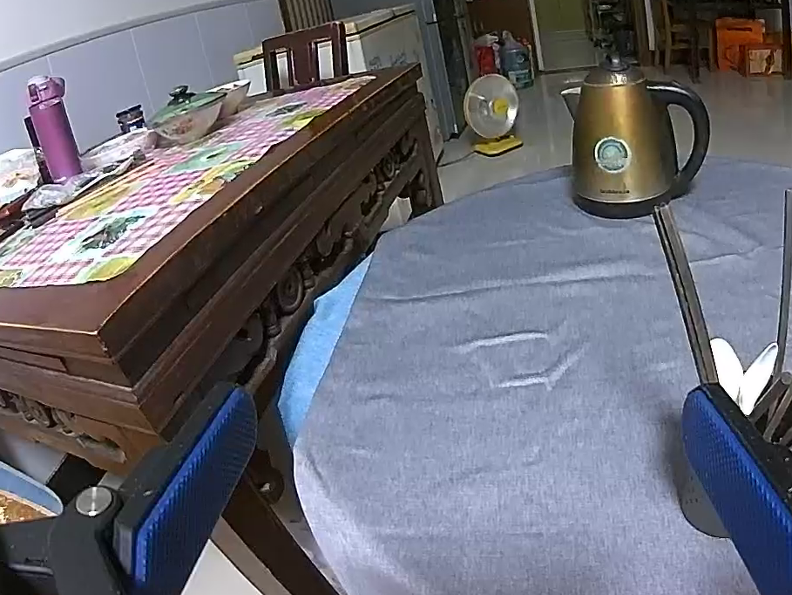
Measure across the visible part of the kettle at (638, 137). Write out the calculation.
Actual size ≈ 21.7 cm
Edges: (630, 65), (648, 213)
Size in the image = sqrt((648 - 630)^2 + (213 - 65)^2) = 149 px
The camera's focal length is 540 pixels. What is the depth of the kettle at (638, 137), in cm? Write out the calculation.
Depth = focal length * actual size / size in the image = 540 * 21.7 / 149 = 78.6 cm
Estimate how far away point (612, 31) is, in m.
4.808
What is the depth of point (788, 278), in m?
0.310
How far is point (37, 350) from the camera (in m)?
0.372
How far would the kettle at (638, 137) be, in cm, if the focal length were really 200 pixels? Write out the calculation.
Depth = focal length * actual size / size in the image = 200 * 21.7 / 149 = 29.1 cm
